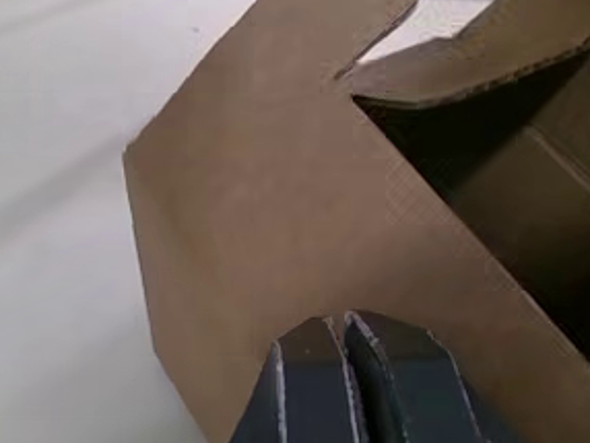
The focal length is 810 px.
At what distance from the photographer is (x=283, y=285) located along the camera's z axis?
108 mm

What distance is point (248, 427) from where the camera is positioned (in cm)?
7.3

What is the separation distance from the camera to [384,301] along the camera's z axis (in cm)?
10.1

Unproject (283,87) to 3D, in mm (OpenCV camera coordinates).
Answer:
(-2, -19, 117)

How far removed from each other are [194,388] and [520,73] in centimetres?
7.8

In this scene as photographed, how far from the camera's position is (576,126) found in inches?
5.37

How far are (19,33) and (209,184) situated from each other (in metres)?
0.17

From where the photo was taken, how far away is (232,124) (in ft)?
0.39

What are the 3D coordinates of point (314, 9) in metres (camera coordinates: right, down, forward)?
(0.003, -0.030, 0.119)

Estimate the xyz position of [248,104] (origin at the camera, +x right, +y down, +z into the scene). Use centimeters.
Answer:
(-0.7, -1.7, 11.8)

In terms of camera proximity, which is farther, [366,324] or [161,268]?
[161,268]

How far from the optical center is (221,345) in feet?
0.39

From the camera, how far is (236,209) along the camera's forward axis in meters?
0.11

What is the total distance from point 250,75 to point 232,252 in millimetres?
26

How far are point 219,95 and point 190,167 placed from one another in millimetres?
11

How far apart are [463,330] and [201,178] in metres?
0.05

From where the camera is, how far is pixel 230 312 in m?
0.11

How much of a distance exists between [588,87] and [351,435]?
8.3 centimetres

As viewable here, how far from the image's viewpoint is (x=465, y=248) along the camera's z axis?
100mm
